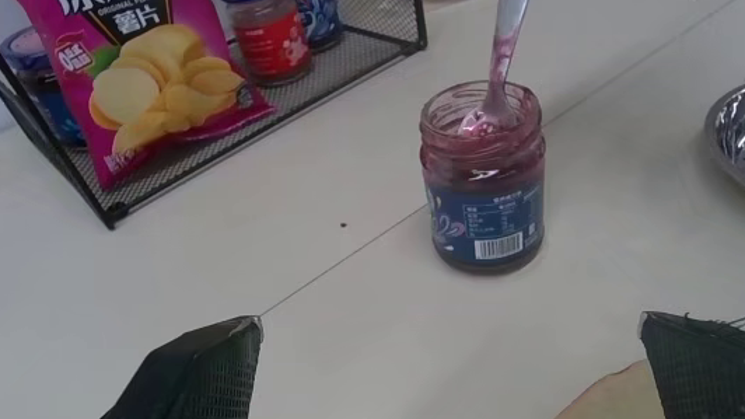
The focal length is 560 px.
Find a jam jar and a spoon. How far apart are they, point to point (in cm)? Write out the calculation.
Jam jar: pixel (483, 180), depth ≈ 23.9 cm
Spoon: pixel (486, 119), depth ≈ 24.1 cm
Gap in the image plane ≈ 2.7 cm
Depth gap = 24.1 - 23.9 = 0.2 cm
Straight-line distance = √(gap in the image plane² + depth gap²) = √(2.7² + 0.2²) = 2.7 cm
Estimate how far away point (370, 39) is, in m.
0.511
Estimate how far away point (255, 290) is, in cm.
30.3
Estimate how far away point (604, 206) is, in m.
0.303
